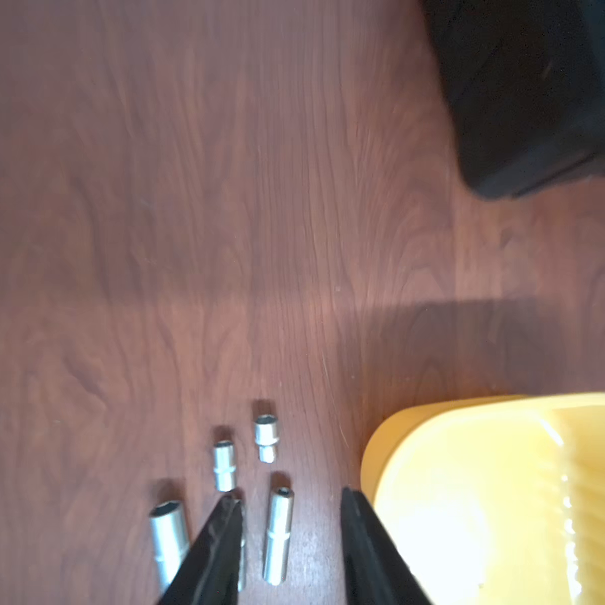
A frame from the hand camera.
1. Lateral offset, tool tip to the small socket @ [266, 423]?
0.7 in to the left
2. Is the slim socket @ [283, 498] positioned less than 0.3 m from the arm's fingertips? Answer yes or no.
yes
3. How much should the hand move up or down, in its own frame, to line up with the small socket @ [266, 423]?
2.6 in down
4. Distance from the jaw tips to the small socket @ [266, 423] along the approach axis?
3.7 in
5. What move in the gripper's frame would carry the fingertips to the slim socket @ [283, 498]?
0.3 in to the left, 4.1 in down, 2.9 in forward
